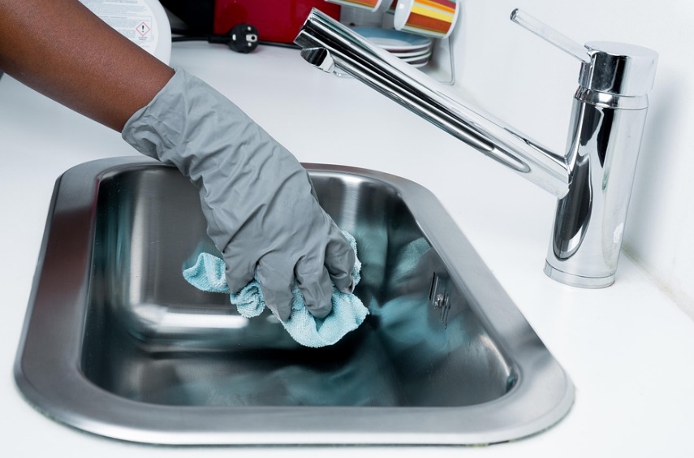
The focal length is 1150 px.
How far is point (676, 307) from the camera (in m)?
0.910
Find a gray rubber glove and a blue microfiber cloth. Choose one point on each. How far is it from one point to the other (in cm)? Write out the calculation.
Gray rubber glove: pixel (247, 194), depth ≈ 96.1 cm
Blue microfiber cloth: pixel (299, 313), depth ≈ 97.8 cm
Difference in the image plane ≈ 10.9 cm
Depth difference = 97.8 - 96.1 = 1.7 cm
Straight-line distance = sqrt(difference in the image plane^2 + depth difference^2) = sqrt(10.9^2 + 1.7^2) = 11.0 cm
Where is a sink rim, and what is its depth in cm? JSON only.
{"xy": [269, 425], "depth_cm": 73.0}
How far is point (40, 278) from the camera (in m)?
0.859
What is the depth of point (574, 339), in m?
0.855
